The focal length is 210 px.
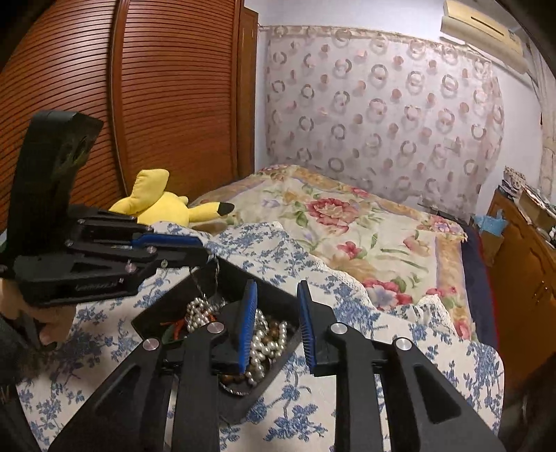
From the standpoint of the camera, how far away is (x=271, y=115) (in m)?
1.950

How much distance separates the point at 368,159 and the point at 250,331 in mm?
1960

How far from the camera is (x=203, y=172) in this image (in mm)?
1082

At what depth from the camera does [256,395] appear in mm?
141

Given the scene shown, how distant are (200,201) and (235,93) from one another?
67.2 centimetres

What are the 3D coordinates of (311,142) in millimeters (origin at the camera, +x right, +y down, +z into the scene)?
(334, -879, 1903)

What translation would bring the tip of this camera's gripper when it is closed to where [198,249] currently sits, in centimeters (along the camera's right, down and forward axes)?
(-6.3, -2.5, 3.1)

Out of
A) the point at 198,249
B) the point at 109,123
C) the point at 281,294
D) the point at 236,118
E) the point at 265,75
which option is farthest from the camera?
the point at 265,75

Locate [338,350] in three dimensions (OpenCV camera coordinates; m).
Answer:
(0.023, 0.043, 0.069)

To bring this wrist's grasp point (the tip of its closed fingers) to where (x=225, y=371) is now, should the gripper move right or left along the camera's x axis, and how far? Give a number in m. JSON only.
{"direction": "left", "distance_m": 0.019}

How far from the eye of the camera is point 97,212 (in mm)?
143

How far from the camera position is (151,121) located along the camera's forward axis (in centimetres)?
68.9

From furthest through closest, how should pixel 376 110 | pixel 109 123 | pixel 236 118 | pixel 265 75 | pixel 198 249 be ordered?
pixel 265 75 > pixel 376 110 > pixel 236 118 > pixel 109 123 > pixel 198 249

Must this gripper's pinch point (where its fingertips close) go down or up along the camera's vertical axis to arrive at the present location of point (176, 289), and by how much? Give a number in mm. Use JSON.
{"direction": "down", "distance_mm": 21}

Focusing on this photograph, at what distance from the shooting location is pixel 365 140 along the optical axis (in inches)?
64.41

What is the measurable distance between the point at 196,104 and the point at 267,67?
134.9cm

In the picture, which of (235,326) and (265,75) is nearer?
(235,326)

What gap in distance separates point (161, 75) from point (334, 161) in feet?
5.371

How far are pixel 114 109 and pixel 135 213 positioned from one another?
0.431 meters

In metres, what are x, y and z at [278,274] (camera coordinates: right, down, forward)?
(0.003, 0.055, 0.293)

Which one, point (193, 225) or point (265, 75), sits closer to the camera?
point (193, 225)

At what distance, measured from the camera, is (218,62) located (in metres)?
0.828

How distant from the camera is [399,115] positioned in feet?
4.480

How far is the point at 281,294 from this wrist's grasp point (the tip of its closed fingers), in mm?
74

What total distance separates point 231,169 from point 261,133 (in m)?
1.051

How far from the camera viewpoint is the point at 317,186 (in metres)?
1.244

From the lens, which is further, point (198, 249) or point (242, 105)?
point (242, 105)
